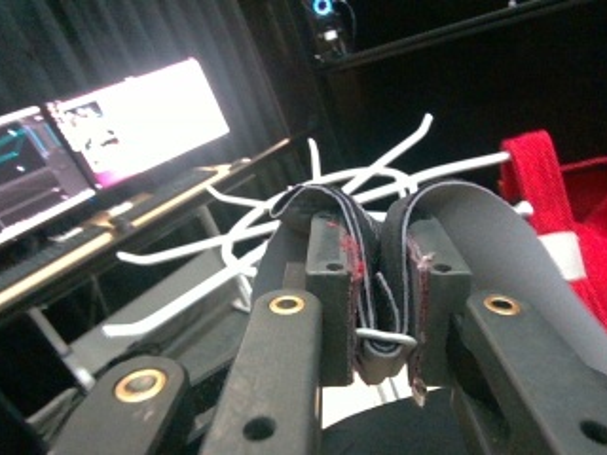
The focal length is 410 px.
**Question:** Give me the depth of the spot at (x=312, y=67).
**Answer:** ~1.50 m

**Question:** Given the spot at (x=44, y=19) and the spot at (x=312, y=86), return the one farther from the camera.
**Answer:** The spot at (x=44, y=19)

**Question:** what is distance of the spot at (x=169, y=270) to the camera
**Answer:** ~2.25 m

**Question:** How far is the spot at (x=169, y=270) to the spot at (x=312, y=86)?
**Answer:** ~1.28 m

